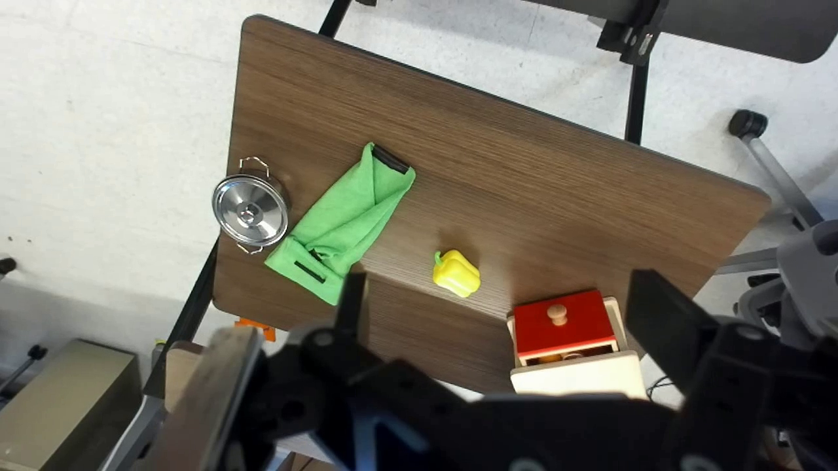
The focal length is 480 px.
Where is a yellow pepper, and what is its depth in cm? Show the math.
Location: (456, 272)
Opposite edges: (434, 261), (481, 284)
Size in the image = √((481 - 434)² + (284 - 261)²) = 52 px
Actual size ≈ 6.9 cm
Distance = focal length × actual size / size in the image = 480 × 6.9 / 52 = 63.7 cm
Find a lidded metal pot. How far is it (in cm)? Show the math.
Location: (249, 209)
Opposite edges: (226, 178), (282, 236)
Size in the image = √((282 - 226)² + (236 - 178)²) = 81 px
Actual size ≈ 9.9 cm
Distance = focal length × actual size / size in the image = 480 × 9.9 / 81 = 58.7 cm
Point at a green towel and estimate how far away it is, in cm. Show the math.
Location: (346, 216)
Opposite edges: (316, 202), (375, 240)
Size in the image = √((375 - 316)² + (240 - 202)²) = 70 px
Actual size ≈ 9.0 cm
Distance = focal length × actual size / size in the image = 480 × 9.0 / 70 = 61.7 cm
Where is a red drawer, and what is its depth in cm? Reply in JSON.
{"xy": [564, 320], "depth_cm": 61.9}
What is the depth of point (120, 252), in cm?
176.8
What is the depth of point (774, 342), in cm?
11.4
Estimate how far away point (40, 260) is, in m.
1.85
